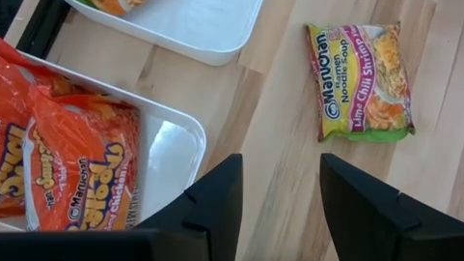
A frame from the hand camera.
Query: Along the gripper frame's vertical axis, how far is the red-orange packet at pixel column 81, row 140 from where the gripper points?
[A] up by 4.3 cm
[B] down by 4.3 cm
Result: B
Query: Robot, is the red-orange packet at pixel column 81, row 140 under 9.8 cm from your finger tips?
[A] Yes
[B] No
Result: B
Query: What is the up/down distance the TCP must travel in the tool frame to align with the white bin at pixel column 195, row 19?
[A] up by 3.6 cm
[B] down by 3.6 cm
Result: A
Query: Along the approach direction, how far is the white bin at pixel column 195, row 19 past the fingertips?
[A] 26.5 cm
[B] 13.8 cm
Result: A
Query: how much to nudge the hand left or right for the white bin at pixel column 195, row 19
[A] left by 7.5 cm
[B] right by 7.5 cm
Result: A
